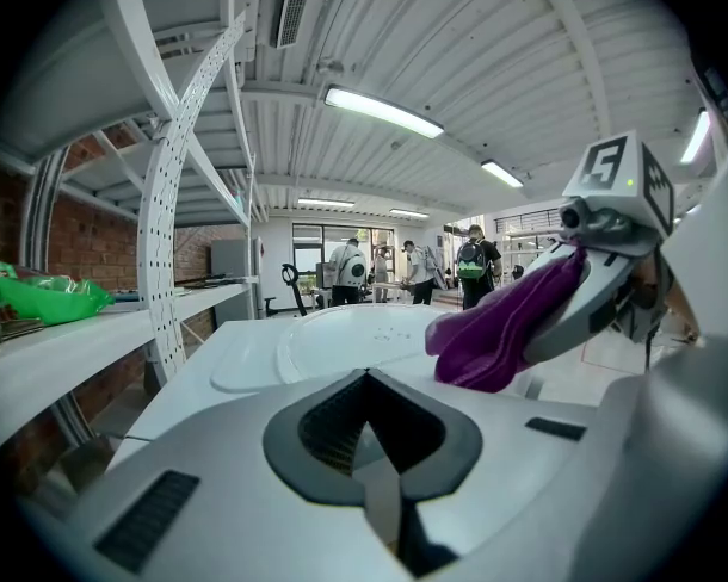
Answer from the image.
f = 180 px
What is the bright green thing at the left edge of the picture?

It looks like a crumpled plastic bag or wrapper lying on a shelf.

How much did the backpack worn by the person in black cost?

The photo can't tell me that.

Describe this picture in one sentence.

A wide-angle view from a gripper shows a bright workshop-like room with metal shelves on the left, a white surface in the middle, another gripper device holding something purple on the right, and people standing in the background.

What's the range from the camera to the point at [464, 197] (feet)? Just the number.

12.4

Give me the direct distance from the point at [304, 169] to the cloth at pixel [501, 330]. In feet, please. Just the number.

11.9

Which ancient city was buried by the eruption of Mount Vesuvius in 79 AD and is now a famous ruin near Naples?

Pompeii.

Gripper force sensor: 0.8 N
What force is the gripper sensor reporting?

The gripper sensor is reporting 0.8 N.

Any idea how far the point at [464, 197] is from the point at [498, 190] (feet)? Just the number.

2.7

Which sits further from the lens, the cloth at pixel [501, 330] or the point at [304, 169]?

point at [304, 169]

